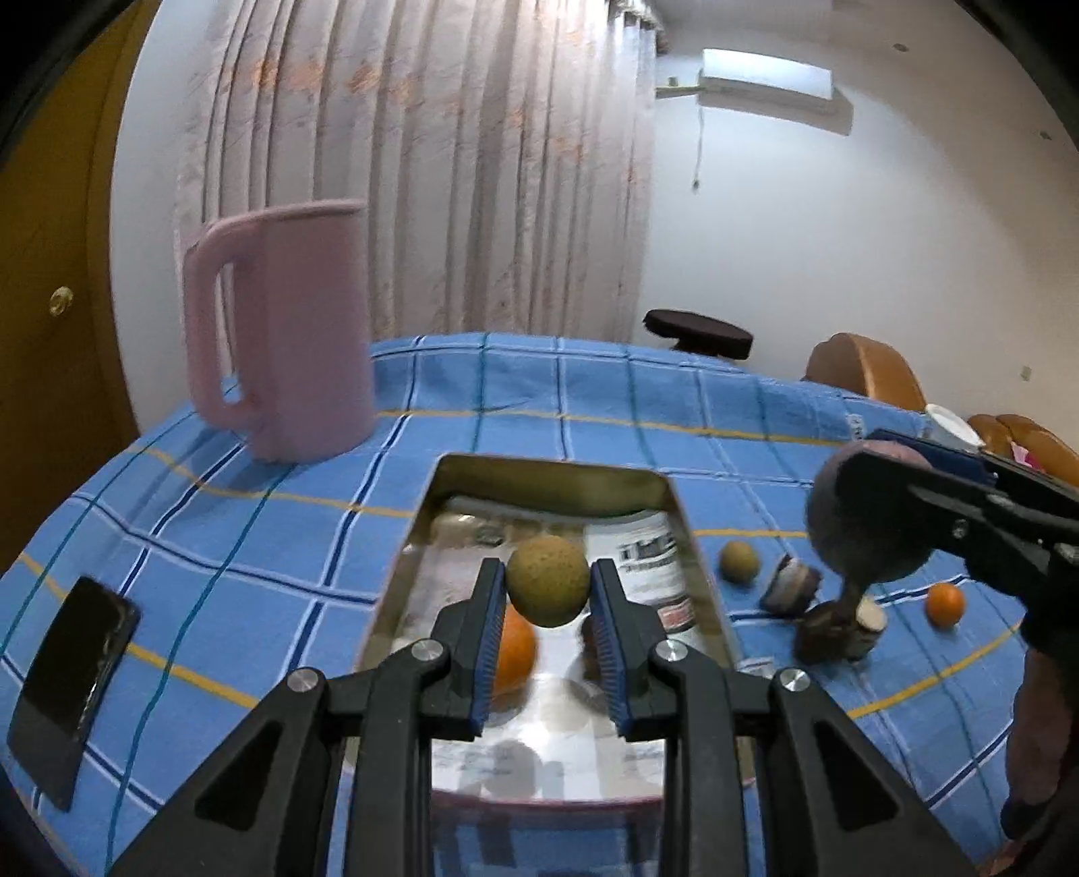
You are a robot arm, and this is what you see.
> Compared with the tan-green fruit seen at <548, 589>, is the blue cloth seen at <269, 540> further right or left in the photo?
left
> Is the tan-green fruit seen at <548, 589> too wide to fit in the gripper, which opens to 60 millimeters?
No.
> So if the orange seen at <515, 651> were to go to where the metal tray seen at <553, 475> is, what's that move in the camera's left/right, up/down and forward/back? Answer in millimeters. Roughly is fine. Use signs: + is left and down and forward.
[-18, -69, 108]
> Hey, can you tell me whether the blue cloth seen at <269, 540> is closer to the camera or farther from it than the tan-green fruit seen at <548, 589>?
farther
